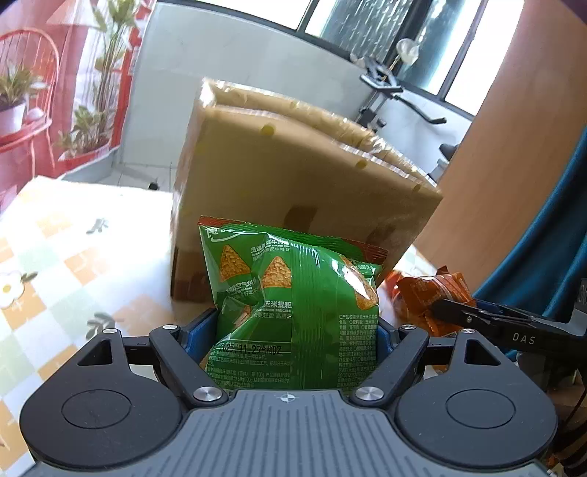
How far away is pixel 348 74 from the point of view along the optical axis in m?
1.443

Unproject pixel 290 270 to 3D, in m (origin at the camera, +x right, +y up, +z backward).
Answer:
(0.001, -0.011, -0.116)

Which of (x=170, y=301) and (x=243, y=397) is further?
(x=170, y=301)

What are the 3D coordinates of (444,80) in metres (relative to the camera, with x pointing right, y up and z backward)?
(0.939, 0.995, -1.220)

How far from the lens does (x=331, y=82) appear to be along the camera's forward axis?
4.773 ft

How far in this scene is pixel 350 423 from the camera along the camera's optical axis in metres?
0.048

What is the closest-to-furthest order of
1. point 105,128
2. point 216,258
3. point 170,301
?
point 216,258 → point 170,301 → point 105,128

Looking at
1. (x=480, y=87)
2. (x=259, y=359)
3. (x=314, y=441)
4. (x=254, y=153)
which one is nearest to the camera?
(x=314, y=441)

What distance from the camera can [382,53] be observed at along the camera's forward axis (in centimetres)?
150.1

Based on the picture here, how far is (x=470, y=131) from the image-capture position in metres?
0.552

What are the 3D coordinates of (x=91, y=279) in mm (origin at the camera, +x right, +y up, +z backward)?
(-223, -37, -247)

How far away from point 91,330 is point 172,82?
56.09 inches

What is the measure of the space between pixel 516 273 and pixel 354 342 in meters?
0.595

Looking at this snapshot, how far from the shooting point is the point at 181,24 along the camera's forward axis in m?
0.974

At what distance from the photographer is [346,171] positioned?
22.4cm

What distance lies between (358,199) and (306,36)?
1614mm

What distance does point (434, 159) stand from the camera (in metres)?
1.196

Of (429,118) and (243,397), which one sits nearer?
(243,397)

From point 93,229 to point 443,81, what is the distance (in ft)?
5.930

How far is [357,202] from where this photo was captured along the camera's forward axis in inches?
9.90

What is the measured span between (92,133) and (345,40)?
1589 millimetres

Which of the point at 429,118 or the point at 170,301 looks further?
the point at 429,118

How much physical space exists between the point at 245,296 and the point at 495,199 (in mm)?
653
